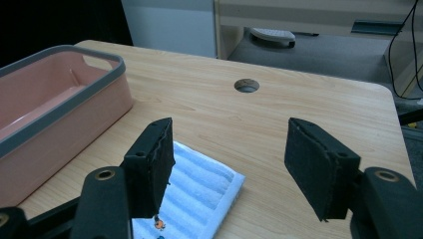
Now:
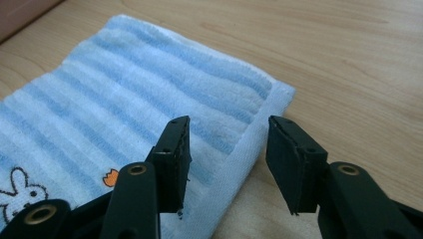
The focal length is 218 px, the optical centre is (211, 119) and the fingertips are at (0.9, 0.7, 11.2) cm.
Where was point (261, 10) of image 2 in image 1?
[233, 126]
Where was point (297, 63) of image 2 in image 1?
[251, 159]
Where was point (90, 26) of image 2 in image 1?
[134, 137]
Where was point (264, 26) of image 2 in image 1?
[234, 136]
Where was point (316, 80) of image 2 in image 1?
[260, 168]
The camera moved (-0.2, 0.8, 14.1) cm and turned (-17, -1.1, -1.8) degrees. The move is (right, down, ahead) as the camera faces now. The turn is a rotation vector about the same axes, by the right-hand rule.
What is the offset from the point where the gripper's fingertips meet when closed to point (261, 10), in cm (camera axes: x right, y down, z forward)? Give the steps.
In image 1: (233, 126)
Lens distortion: small
Without the rotation = (233, 126) rotated by (17, 1.1, 1.8) degrees = (239, 61)
Shift in y = 61 - 10 = 51 px
Pixels from centre = 61 - 119 = -58 px
Depth = (focal length * move down - pixels from centre * move ahead) / shift = (218 * 0.8 - (-58) * 14.1) / 51 = (174.4 - (-817.8)) / 51 = 992.2 / 51 = 19.5 cm
Right of the camera ~ 4.6 cm
Down from the camera ~ -9.9 cm
Offset = (right, down, depth) - fingertips = (4.6, -9.9, 19.5) - (0.9, 0.7, 11.2) = (3.7, -10.6, 8.3) cm
If I closed now, would that point be between the fingertips? no
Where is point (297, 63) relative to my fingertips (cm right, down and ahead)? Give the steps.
In image 1: (251, 159)
Lens distortion: small
Without the rotation = (251, 159) rotated by (17, 1.1, 1.8) degrees = (255, 95)
Shift in x = 255 - 297 = -42 px
Pixels from centre = 255 - 211 = 44 px
Depth = (focal length * move right - pixels from centre * move ahead) / shift = (218 * (-0.2) - 44 * 14.1) / (-42) = (-43.6 - 620.4) / (-42) = -664 / (-42) = 15.8 cm
Right of the camera = (x - centre x) * depth / focal length = (297 - 211) * 15.8 / 218 = 6.2 cm
Down from the camera = (y - centre y) * depth / focal length = (63 - 119) * 15.8 / 218 = -4.1 cm
Offset = (right, down, depth) - fingertips = (6.2, -4.1, 15.8) - (0.9, 0.7, 11.2) = (5.3, -4.8, 4.6) cm
If I closed now, would that point be between the fingertips? no
